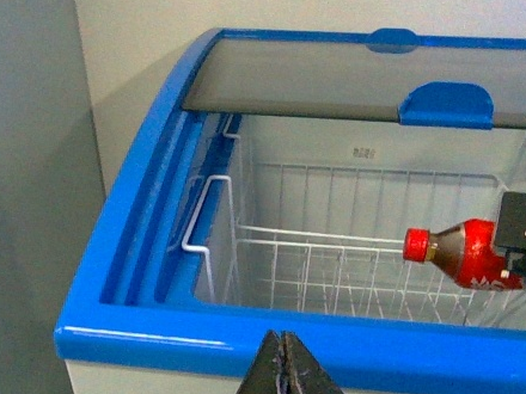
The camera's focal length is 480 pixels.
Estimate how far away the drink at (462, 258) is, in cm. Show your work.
Actual size ≈ 4.9 cm
Opposite edges: (462, 222), (462, 287)
Size in pixels = 287 − 222 = 65 px
Distance = focal length × actual size / size in pixels = 480 × 4.9 / 65 = 36.2 cm
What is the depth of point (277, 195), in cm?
79.1
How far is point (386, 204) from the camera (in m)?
0.777
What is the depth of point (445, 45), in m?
0.664
